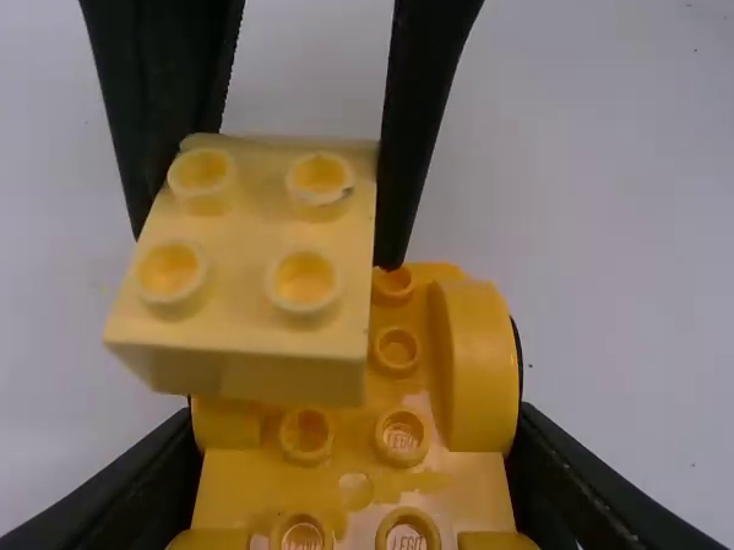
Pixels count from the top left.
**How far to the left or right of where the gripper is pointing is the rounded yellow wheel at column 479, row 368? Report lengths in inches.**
right 0.8 in

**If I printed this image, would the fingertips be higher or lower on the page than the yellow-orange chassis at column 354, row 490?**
higher

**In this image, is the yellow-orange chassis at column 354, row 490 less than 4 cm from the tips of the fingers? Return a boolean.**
true

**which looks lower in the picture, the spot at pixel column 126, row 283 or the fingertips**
the fingertips

